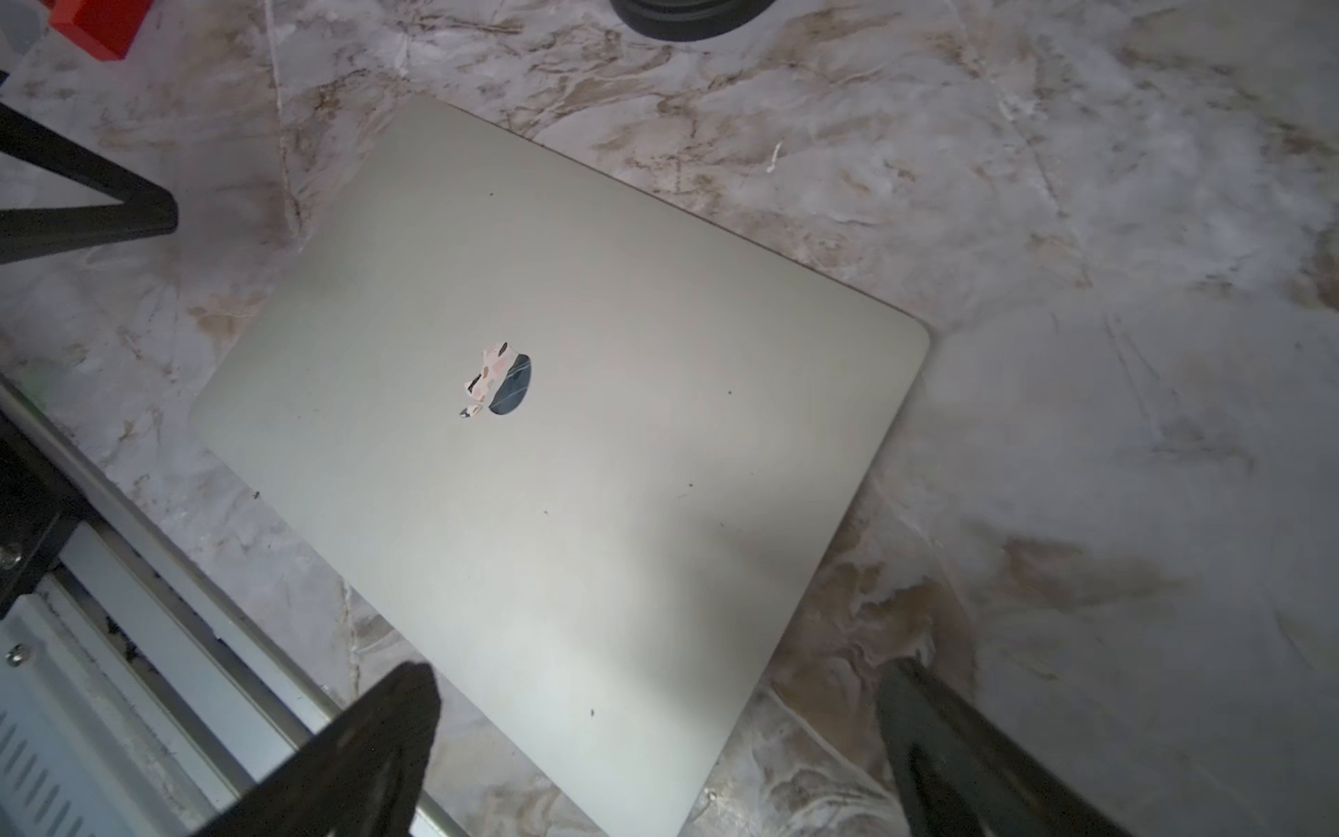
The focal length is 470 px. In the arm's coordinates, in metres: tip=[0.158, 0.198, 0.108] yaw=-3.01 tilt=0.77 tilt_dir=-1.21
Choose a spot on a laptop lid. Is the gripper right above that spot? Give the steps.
Laptop lid: at (652, 406)
Spot straight below the gripper: (712, 627)
Error right in the picture ≈ -0.025 m
Error up in the picture ≈ 0.084 m
Picture right, in the arm's axes = (cos(yaw), sin(yaw)) = (cos(-3.01), sin(-3.01)) = (-0.991, -0.131)
Picture up, in the arm's axes = (-sin(yaw), cos(yaw)) = (0.131, -0.991)
Move = error right × picture right + error up × picture up = -0.025 × (-0.991, -0.131) + 0.084 × (0.131, -0.991) = (0.036, -0.080) m
Goal = tip + move = (0.158, 0.198) + (0.036, -0.080) = (0.194, 0.118) m
Distance to move = √(0.036² + (-0.080)²) = 0.088 m
Lined up (within 0.02 m)? 0.088 ≥ 0.02, so no
